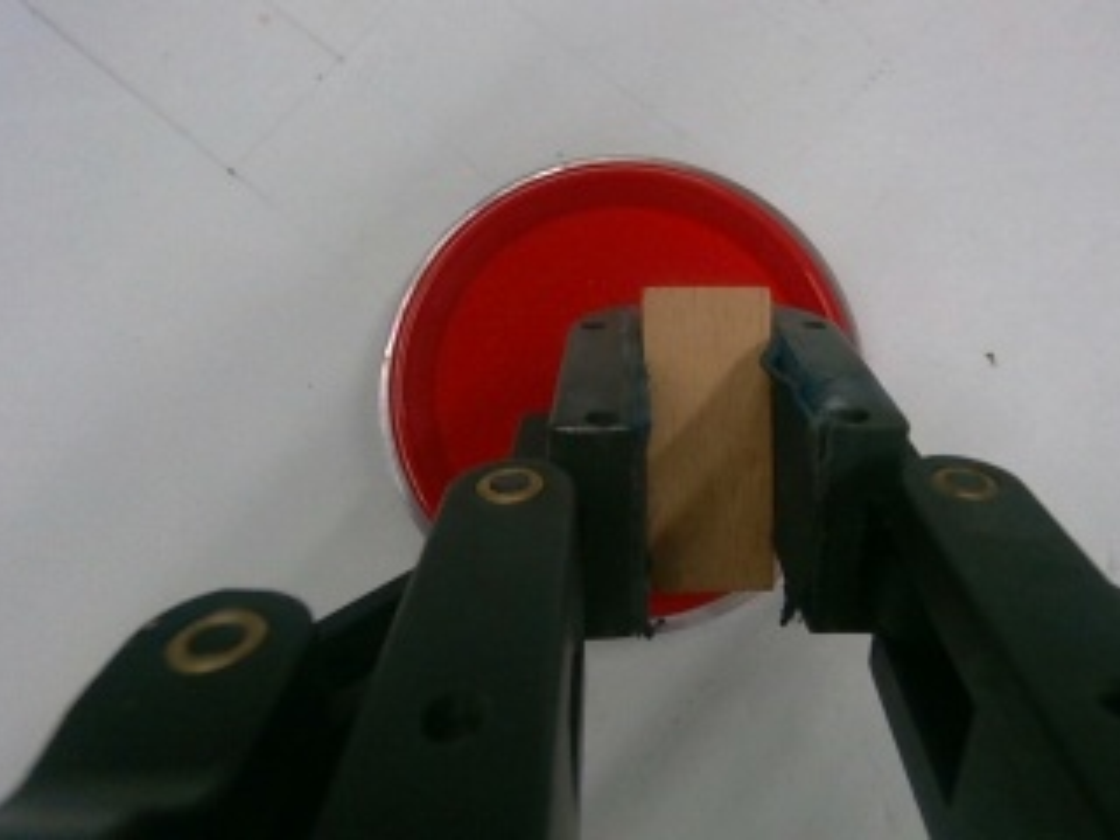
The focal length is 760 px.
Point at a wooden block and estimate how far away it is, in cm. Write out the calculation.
Position in the image: (705, 323)
Opposite edges: (704, 287), (711, 588)
Span in pixels = sqrt((711 - 704)**2 + (588 - 287)**2) = 301 px
Physical span ~ 4.0 cm
Distance = focal length * physical span / span in pixels = 760 * 4.0 / 301 = 10.1 cm
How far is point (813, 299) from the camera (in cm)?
12.8
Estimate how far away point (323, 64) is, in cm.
14.7
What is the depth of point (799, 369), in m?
0.092
